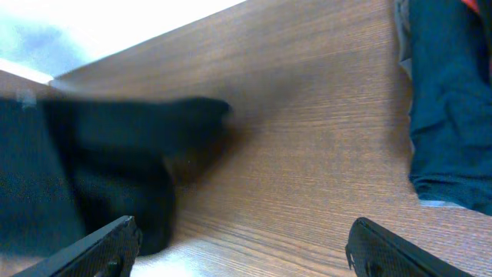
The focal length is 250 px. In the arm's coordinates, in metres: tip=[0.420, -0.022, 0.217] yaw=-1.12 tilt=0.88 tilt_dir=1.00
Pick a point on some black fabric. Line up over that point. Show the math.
Black fabric: pixel (451, 107)
Where the gripper would land: (352, 218)
Gap right in the picture ≈ 0.099 m
Gap up in the picture ≈ 0.092 m
Picture right, in the arm's axes = (cos(yaw), sin(yaw)) = (cos(-1.12), sin(-1.12)) = (0.436, -0.900)
Picture up, in the arm's axes = (-sin(yaw), cos(yaw)) = (0.900, 0.436)
Move = gap right × picture right + gap up × picture up = 0.099 × (0.436, -0.900) + 0.092 × (0.900, 0.436) = (0.126, -0.049) m
New position = tip + move = (0.420, -0.022) + (0.126, -0.049) = (0.546, -0.071) m
Distance to move = √(0.126² + (-0.049)²) = 0.135 m
Already lined up (within 0.02 m)? 0.135 ≥ 0.02, so no
